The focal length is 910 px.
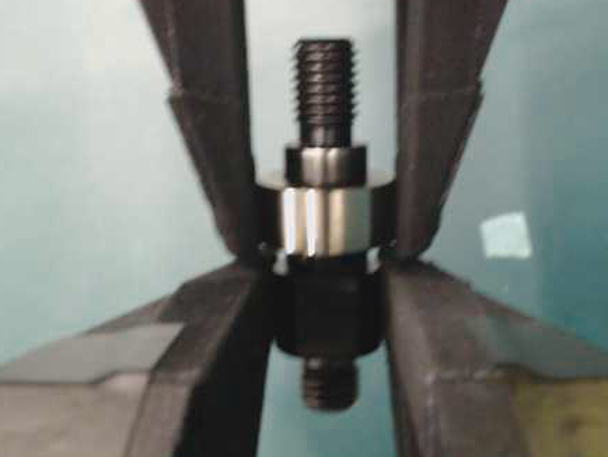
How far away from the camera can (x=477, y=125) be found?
0.810ft

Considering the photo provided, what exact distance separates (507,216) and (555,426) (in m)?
0.165

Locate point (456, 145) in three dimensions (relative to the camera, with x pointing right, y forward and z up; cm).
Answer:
(1.9, 11.4, 1.0)

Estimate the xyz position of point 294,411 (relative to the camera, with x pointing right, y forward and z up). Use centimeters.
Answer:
(-0.2, 21.9, -4.4)

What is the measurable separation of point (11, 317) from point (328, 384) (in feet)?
0.400

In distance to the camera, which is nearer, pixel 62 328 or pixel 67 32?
pixel 62 328

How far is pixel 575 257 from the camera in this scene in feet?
0.738

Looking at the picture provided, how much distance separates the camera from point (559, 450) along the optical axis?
6.9 cm

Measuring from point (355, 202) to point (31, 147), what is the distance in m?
0.159

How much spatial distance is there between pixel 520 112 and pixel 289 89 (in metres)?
0.067

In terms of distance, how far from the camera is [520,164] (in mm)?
239

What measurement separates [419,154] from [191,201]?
0.146 m

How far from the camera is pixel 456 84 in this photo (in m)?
0.111

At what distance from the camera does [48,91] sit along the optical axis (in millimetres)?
282

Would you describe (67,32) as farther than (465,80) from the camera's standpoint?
Yes

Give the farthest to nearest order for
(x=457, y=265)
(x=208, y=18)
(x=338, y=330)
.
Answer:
1. (x=457, y=265)
2. (x=338, y=330)
3. (x=208, y=18)

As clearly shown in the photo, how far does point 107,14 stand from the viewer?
0.963 feet

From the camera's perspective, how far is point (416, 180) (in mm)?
116

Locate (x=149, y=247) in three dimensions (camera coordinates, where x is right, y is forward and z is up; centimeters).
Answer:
(-4.2, 24.8, -0.5)

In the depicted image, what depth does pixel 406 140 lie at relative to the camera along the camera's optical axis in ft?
0.376

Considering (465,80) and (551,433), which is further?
(465,80)

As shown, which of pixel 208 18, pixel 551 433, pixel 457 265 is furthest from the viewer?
pixel 457 265
